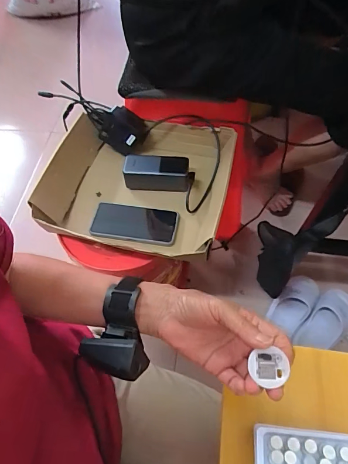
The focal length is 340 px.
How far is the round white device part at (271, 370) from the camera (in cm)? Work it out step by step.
Opposite edges: (271, 346), (271, 389)
Actual span ≈ 3.6 cm
Apparent span = 389 - 346 = 43 px
Depth = focal length * actual span / apparent span = 340 * 3.6 / 43 = 28.5 cm
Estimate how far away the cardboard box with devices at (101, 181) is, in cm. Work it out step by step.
Opposite edges: (46, 166), (225, 199)
Actual span ≈ 37.3 cm
Apparent span = sqrt((225 - 46)^2 + (199 - 166)^2) = 182 px
Depth = focal length * actual span / apparent span = 340 * 37.3 / 182 = 69.7 cm
